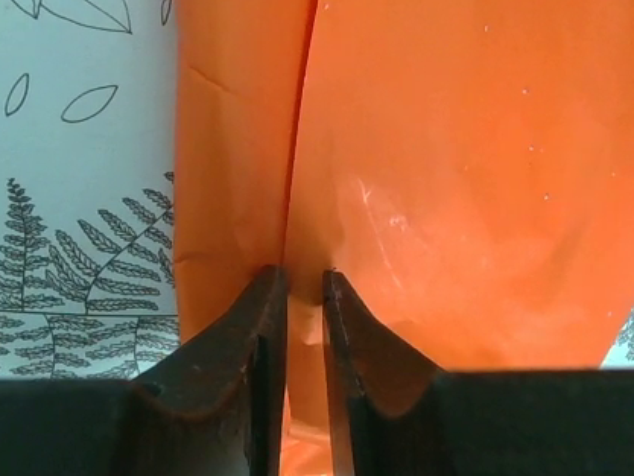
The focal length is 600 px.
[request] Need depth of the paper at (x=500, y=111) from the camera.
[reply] roughly 164 mm
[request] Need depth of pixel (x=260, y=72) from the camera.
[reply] roughly 131 mm
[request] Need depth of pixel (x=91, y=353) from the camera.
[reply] roughly 137 mm
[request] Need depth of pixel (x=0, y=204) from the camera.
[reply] roughly 117 mm
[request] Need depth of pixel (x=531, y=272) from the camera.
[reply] roughly 189 mm
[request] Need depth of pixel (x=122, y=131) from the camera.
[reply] roughly 123 mm
